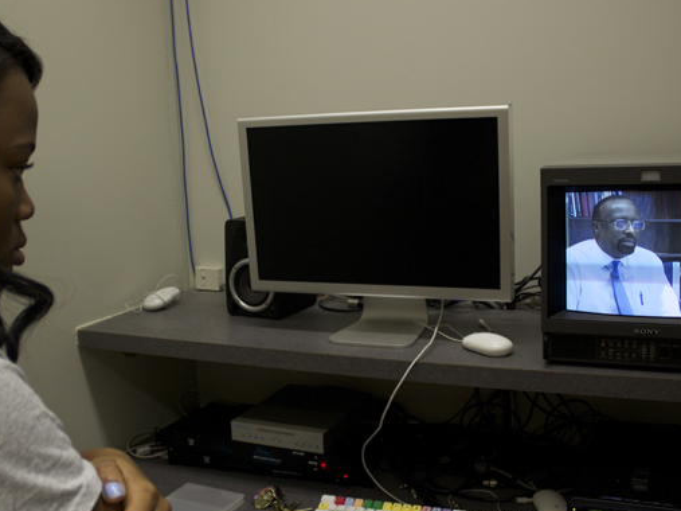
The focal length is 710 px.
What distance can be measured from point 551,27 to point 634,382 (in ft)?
2.83

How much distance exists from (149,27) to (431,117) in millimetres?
983

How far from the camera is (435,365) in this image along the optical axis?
4.42ft

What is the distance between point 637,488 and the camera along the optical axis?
1285 mm

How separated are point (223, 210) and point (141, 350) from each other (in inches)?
22.6

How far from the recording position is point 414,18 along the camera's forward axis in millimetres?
1779

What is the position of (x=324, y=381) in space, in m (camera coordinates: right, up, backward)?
(-0.05, -0.35, -1.97)

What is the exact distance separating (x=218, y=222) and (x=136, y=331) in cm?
51

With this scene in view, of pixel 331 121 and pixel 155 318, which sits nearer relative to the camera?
pixel 331 121

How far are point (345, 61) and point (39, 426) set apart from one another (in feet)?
4.78

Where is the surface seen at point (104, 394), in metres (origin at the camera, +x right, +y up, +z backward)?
(-0.62, -0.37, -1.81)

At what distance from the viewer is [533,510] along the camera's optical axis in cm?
146

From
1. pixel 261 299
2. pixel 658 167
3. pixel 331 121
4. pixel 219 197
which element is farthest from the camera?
pixel 219 197

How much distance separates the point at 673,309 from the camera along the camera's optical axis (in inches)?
48.9

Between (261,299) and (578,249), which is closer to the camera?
(578,249)

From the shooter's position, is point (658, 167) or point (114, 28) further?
point (114, 28)

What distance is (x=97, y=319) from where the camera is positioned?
177 cm

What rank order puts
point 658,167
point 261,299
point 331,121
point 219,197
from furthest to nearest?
point 219,197
point 261,299
point 331,121
point 658,167

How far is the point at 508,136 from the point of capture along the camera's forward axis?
132 centimetres

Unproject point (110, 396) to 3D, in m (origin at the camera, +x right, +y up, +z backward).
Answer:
(-0.61, -0.37, -1.83)

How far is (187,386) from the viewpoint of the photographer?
7.03 feet

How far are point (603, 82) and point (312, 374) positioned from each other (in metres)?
1.04

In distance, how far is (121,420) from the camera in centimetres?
188
